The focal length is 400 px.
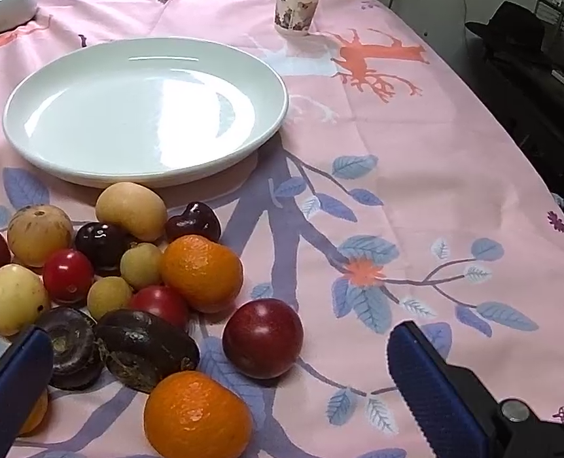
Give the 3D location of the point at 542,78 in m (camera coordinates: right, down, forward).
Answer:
(0.753, -0.401, 0.903)

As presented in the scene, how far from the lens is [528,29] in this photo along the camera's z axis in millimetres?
985

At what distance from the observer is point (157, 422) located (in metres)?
0.144

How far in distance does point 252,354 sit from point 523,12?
1346 mm

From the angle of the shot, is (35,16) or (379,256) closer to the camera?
(379,256)

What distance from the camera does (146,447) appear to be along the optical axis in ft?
0.521

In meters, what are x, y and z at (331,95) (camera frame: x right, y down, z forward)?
(0.056, -0.141, 0.414)

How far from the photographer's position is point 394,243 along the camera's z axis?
276 mm

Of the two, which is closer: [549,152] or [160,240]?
[160,240]

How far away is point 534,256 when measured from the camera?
280 mm

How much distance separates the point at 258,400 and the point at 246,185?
0.540 ft

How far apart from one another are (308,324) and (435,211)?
0.150 metres

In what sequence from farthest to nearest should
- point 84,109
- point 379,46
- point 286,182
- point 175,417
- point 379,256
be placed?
point 379,46 → point 84,109 → point 286,182 → point 379,256 → point 175,417

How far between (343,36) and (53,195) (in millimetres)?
477

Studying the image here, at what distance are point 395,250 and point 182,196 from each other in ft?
0.513

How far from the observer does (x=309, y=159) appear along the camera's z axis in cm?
33.1

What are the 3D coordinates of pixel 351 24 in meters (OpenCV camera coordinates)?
(0.124, -0.334, 0.601)

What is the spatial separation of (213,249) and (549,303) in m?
0.243

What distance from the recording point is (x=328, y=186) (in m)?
0.312

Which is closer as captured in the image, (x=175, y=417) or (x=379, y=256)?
(x=175, y=417)

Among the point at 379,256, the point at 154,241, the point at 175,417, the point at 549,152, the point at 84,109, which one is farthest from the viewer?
the point at 549,152

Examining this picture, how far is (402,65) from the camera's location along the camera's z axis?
1.610ft

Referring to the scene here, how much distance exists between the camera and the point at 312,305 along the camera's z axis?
23.3 cm
